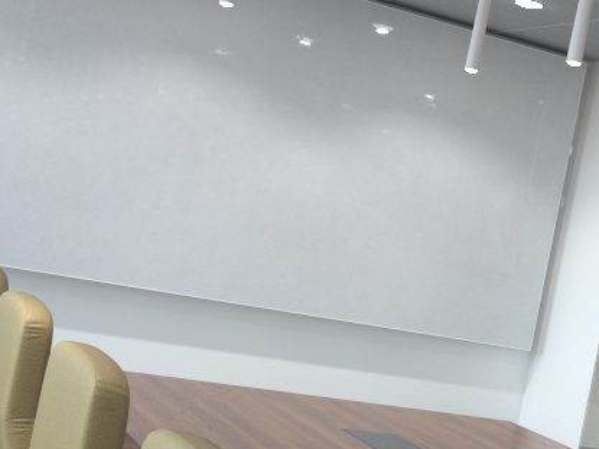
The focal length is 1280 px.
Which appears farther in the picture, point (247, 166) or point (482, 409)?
point (482, 409)

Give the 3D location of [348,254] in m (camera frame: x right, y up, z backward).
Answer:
(0.38, -0.24, -9.97)

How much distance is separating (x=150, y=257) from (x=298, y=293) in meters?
1.17

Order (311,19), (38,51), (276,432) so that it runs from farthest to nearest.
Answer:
(311,19)
(38,51)
(276,432)

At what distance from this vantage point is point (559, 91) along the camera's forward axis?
10.5m

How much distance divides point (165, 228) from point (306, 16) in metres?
1.91

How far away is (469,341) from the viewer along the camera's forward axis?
419 inches

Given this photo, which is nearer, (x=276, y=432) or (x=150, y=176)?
(x=276, y=432)

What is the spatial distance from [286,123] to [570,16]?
2.27 m

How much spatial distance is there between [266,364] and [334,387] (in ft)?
2.00

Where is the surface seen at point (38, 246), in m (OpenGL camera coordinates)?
(-1.80, -0.15, -9.18)

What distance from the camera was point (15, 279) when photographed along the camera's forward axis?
936cm

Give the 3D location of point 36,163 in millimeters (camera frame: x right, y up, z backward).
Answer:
(-1803, 421, -9142)

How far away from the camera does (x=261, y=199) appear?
31.8ft

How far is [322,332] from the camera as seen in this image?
401 inches

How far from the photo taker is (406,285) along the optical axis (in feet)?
33.3

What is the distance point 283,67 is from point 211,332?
209cm

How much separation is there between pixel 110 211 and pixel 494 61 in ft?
10.8

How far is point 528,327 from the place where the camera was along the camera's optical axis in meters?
10.6

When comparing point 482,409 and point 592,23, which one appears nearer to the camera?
point 592,23

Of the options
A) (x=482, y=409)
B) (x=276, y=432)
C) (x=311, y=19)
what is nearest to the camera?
(x=276, y=432)

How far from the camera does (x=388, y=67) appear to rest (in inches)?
393

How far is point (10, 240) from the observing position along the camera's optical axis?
912cm
